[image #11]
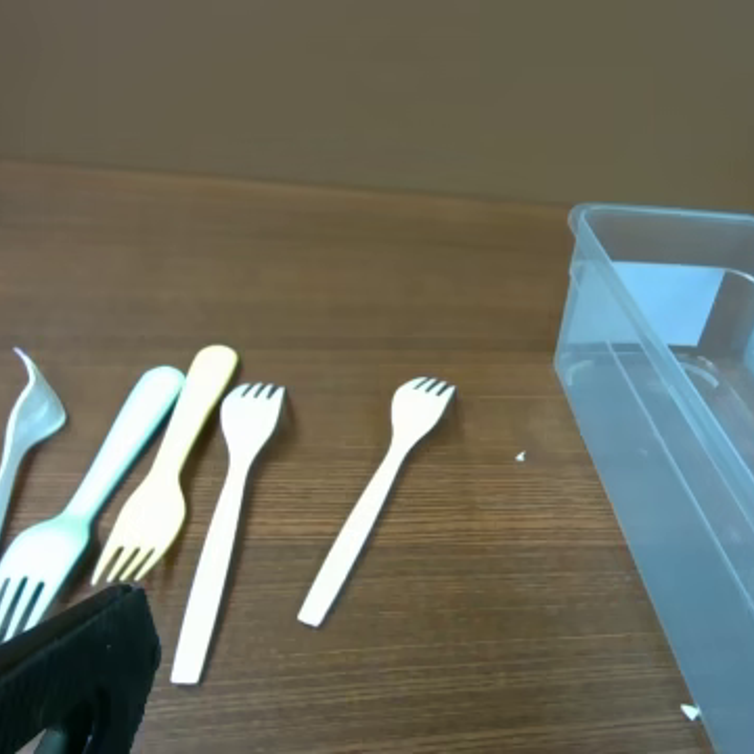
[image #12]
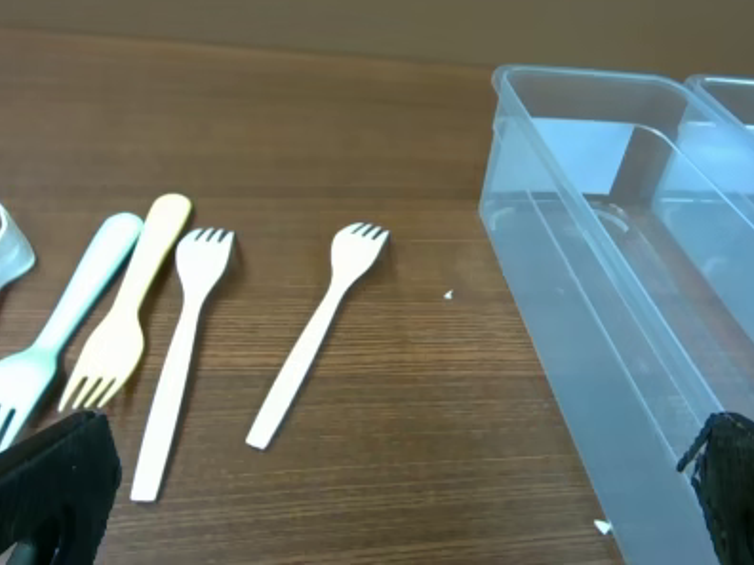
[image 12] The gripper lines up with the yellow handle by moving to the left.
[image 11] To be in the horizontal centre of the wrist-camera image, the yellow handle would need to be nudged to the right.
